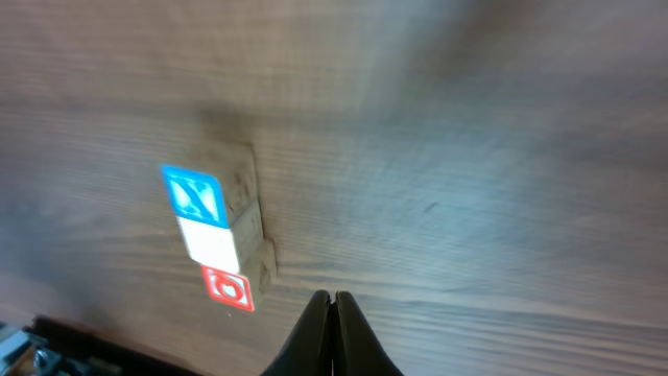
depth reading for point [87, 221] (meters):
0.26
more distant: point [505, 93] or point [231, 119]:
point [231, 119]
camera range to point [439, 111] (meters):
0.13
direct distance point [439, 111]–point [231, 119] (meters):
0.09
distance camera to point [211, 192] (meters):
0.15
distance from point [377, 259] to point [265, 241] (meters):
0.07
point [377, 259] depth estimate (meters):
0.18
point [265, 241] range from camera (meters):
0.20
